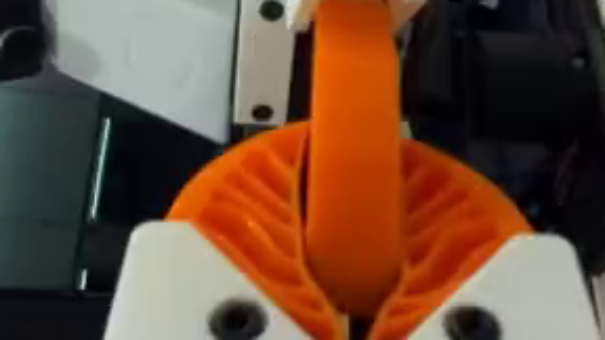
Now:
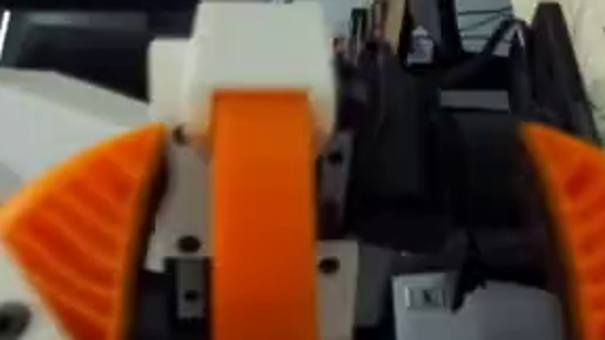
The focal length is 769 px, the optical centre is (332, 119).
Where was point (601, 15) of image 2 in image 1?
out of view
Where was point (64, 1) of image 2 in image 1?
out of view
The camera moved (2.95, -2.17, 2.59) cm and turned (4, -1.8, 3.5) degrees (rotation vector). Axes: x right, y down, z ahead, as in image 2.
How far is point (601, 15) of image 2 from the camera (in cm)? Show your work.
In image 1: out of view, so can't triangulate
Depth by eye ≈ 39.3 cm
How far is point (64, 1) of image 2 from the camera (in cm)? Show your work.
In image 1: out of view, so can't triangulate
Depth by eye ≈ 329.0 cm
